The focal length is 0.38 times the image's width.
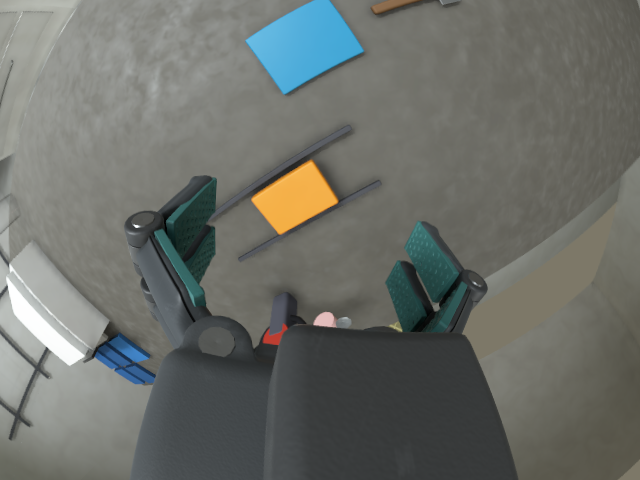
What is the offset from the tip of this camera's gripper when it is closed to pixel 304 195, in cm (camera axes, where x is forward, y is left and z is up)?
(27.6, 2.2, 7.5)

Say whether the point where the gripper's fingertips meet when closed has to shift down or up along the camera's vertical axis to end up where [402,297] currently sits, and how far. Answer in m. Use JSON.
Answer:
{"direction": "down", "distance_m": 0.035}

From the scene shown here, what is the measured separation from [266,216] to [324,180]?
0.407 feet

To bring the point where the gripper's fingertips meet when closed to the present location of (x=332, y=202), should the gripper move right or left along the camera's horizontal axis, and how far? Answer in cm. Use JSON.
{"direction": "right", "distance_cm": 2.6}

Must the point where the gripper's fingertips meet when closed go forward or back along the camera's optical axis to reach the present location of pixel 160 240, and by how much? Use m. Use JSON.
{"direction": "back", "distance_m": 0.070}

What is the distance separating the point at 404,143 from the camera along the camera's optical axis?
1.284ft

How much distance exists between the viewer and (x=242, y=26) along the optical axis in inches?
10.44

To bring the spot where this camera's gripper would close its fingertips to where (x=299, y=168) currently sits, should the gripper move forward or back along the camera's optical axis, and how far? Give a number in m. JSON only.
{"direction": "forward", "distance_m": 0.250}

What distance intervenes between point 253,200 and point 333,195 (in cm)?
14.1

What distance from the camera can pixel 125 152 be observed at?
363 mm

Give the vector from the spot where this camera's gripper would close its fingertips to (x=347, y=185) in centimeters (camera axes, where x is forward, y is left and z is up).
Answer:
(30.0, -5.5, 9.9)

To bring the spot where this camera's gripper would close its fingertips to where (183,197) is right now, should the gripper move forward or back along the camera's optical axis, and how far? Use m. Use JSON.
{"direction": "back", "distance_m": 0.047}

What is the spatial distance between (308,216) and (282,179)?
0.08 m

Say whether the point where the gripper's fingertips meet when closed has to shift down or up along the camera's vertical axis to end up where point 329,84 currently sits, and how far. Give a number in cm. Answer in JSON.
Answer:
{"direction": "up", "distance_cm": 24.9}

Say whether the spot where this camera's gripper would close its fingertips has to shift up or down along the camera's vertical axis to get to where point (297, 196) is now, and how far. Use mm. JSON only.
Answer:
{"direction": "up", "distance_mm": 74}

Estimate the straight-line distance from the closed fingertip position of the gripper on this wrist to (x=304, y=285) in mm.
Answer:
454

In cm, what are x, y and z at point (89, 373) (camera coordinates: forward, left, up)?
(148.9, 254.7, -147.5)

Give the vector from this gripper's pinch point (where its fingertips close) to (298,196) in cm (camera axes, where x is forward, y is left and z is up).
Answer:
(27.6, 3.3, 7.4)

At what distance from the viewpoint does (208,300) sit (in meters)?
0.60

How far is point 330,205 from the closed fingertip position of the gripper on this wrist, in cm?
29.5
